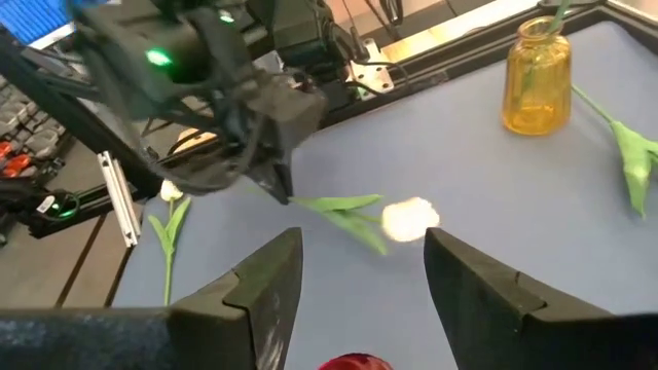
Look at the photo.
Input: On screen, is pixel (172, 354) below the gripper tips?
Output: Yes.
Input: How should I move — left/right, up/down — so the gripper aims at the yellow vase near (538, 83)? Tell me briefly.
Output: Move 19 centimeters right and 4 centimeters up to align with the yellow vase near (538, 83).
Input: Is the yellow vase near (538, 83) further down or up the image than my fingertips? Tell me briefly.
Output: The yellow vase near (538, 83) is further up in the image.
